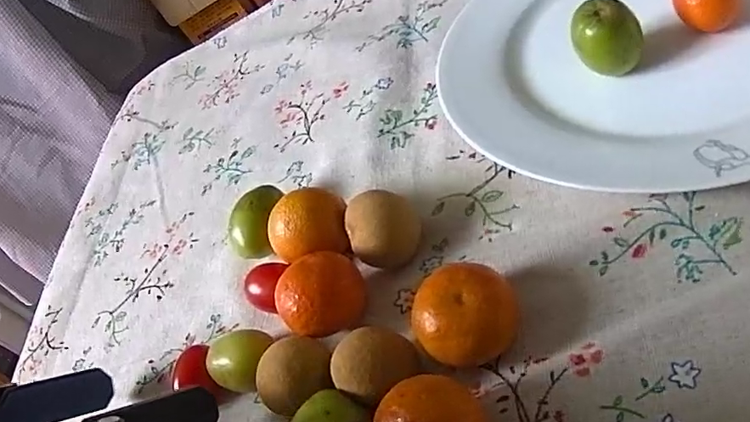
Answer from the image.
Question: To slide the green fruit at pixel x=606, y=32 away from the centre of the photo, which side of it should I push, right or left?
A. right
B. left
Answer: B

Question: A curtain drawn sideways across the camera's view hides the orange fruit at pixel x=465, y=312 sooner than the green fruit at pixel x=606, y=32. Was it drawn from the left or right?
A. right
B. left
Answer: B

Question: Would the white plate at pixel x=747, y=102 survive a crop that discards the left half of the image?
A. no
B. yes
Answer: B

Question: If you rotated this photo by 180 degrees, would the orange fruit at pixel x=465, y=312 be the higher of the two, compared with the green fruit at pixel x=606, y=32?
A. no
B. yes
Answer: B

